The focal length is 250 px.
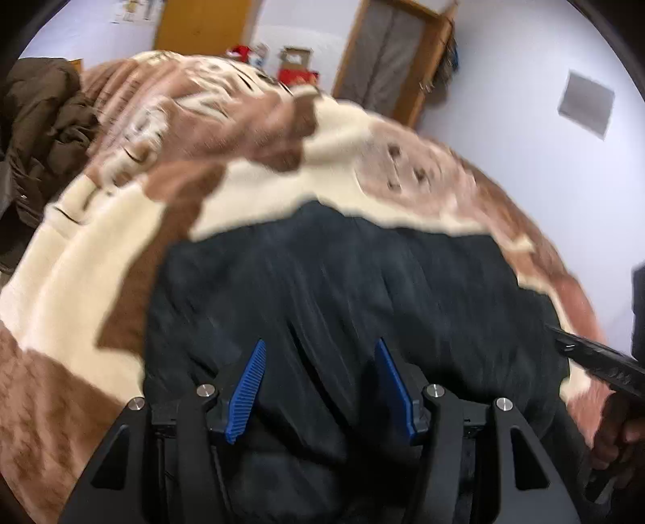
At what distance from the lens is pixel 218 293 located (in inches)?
6.37

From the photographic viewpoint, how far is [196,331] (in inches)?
5.62

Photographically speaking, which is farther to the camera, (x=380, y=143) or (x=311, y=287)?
(x=380, y=143)

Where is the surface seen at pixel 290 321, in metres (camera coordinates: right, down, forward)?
(-0.017, 0.027, 0.149)

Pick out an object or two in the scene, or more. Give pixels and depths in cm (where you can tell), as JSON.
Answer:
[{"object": "plush blanket", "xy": [100, 250]}, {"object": "black jacket", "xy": [342, 282], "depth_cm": 16.7}]

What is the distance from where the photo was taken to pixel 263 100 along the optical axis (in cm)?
41.9

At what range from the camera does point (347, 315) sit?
0.150 m

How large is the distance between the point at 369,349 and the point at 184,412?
106 mm

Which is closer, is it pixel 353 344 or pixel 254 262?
pixel 353 344

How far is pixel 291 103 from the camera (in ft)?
1.374

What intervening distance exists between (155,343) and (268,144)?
1.291 ft

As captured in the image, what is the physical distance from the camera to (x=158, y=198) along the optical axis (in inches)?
11.41

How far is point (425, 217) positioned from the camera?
435 mm

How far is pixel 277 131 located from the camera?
40.4cm

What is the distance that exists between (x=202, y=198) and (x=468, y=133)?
210.6 centimetres

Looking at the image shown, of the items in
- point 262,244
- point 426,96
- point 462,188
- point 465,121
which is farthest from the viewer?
point 426,96

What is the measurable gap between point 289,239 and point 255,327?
76mm

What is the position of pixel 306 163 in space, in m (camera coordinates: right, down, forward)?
(-0.020, -0.196, 0.395)
